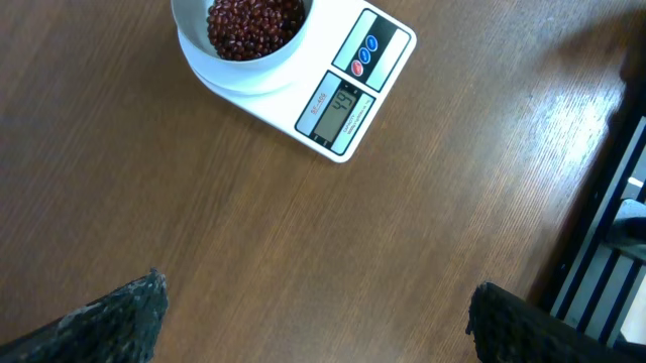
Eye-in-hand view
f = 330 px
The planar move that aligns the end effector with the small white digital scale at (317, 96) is 6 mm left and 7 mm up.
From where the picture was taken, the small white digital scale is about 320 mm away.
